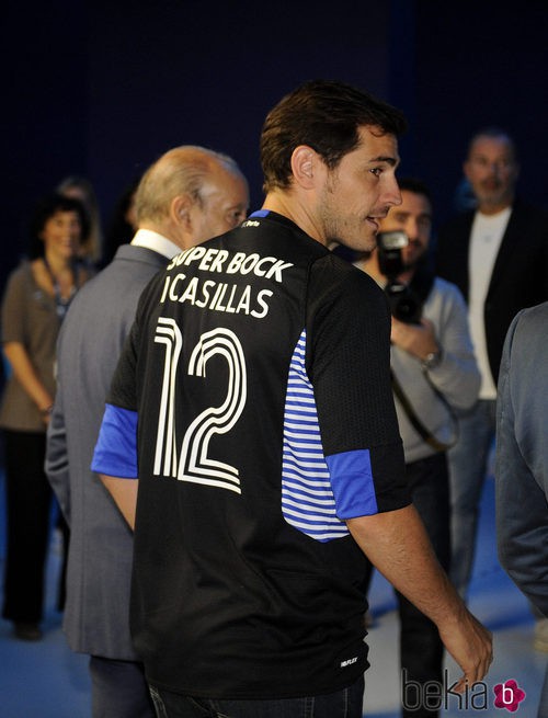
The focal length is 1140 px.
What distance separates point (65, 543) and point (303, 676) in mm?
2699

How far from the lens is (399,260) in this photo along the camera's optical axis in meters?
3.18

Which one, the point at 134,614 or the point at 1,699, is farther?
the point at 1,699

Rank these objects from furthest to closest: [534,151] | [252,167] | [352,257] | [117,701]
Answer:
[534,151]
[352,257]
[252,167]
[117,701]

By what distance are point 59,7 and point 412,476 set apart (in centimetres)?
572

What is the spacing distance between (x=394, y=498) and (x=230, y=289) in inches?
15.7

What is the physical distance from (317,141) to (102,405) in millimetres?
924

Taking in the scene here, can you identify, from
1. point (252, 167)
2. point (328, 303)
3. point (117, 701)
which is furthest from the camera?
point (252, 167)

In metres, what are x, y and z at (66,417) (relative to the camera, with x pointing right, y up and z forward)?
(-0.46, -0.13, 2.54)

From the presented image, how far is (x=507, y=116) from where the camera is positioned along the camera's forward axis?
8.98m

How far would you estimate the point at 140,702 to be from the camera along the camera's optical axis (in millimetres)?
2418

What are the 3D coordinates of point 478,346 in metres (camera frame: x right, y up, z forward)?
(0.83, 0.05, 4.62)

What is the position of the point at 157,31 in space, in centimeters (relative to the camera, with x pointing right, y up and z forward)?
(-64, 180, 625)

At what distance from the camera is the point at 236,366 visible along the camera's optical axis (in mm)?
1684

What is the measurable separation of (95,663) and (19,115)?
6086 millimetres

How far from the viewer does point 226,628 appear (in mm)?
1658

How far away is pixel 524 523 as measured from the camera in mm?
1767

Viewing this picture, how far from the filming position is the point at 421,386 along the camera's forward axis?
10.6 ft

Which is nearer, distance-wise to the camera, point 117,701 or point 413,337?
point 117,701

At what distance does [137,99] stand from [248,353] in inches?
197

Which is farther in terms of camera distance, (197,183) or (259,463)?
(197,183)

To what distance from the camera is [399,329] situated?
3.18 m

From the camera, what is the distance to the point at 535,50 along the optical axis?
8.91 metres
